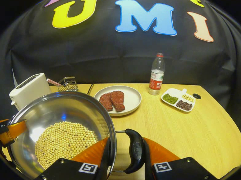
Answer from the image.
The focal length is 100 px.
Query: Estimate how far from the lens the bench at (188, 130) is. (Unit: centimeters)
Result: 25.7 cm
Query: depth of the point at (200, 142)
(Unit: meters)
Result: 0.198 m
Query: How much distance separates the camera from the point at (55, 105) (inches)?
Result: 8.4 in
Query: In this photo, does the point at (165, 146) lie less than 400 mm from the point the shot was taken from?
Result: Yep
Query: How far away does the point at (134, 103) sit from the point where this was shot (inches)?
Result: 16.0 in
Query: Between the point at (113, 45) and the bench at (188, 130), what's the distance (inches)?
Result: 22.6 in
